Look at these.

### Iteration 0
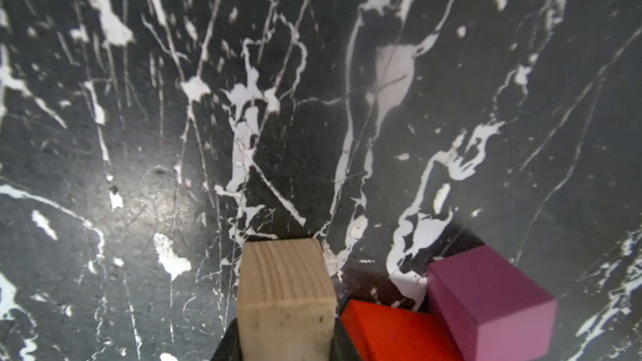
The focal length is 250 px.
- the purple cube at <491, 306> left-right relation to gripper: Right.
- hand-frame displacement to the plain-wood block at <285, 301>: Left 0.6 centimetres; up 2.8 centimetres; back 1.0 centimetres.

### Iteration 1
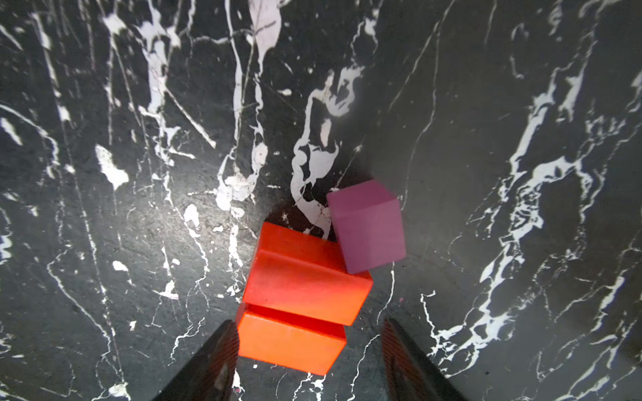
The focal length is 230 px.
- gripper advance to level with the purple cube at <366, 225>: 2.3 centimetres.

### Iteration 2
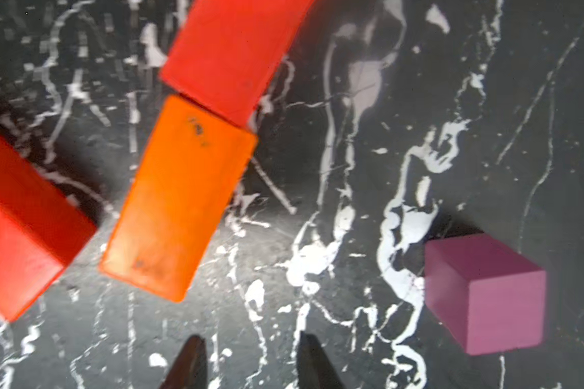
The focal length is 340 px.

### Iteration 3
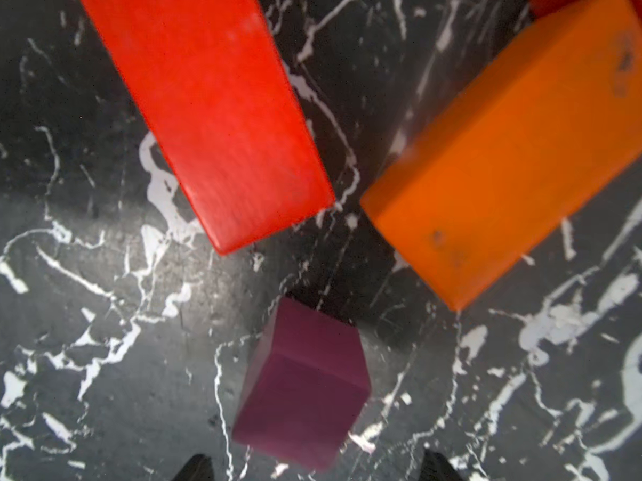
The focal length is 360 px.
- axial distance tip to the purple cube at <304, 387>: 0.7 centimetres.

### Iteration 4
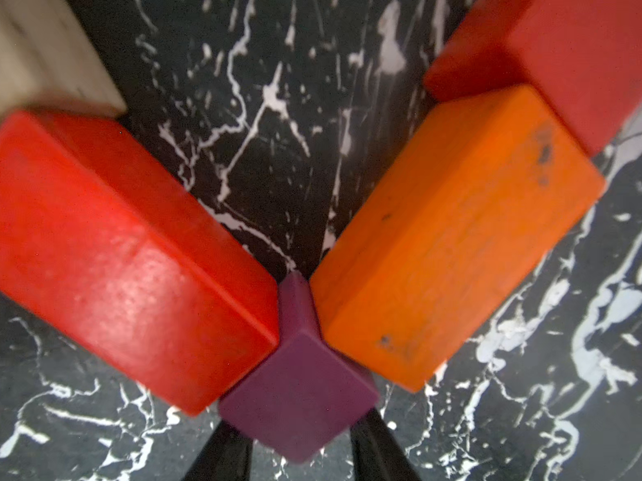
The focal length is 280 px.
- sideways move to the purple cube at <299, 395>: Left 0.6 centimetres.
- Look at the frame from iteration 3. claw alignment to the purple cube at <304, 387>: Left 1.0 centimetres; up 2.2 centimetres.
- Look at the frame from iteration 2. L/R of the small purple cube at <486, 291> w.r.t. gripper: Right.
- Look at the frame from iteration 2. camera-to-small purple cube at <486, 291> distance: 12.3 centimetres.
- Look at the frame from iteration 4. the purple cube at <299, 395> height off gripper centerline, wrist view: Up 3.1 centimetres.
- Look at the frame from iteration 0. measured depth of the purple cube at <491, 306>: 9.0 centimetres.
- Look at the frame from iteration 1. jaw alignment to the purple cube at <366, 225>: Right 1.8 centimetres; up 3.5 centimetres.
